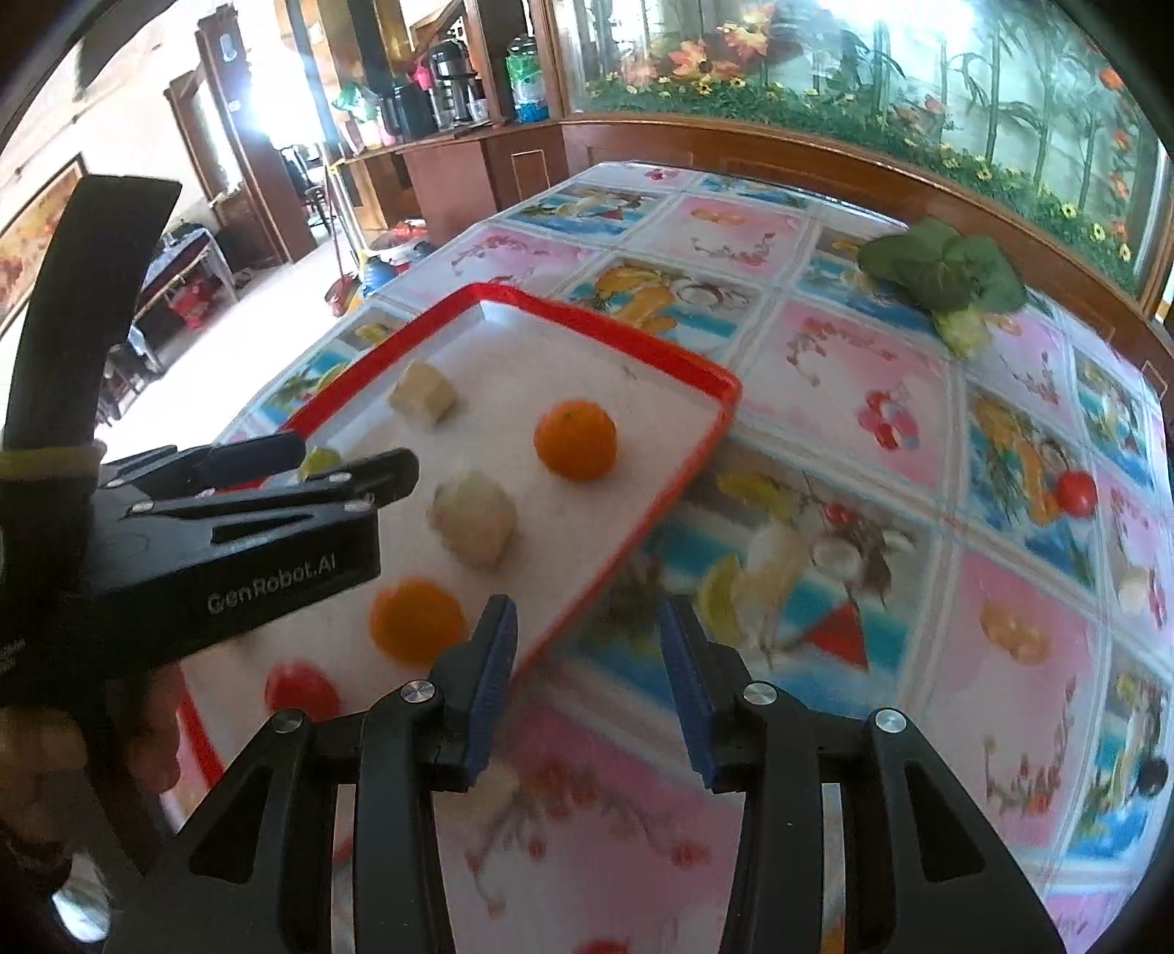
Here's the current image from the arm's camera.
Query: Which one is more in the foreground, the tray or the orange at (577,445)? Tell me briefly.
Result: It looks like the orange is nearer.
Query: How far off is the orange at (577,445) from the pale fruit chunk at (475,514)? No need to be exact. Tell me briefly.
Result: Roughly 2 inches.
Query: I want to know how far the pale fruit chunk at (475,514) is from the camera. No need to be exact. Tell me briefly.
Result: 7 inches.
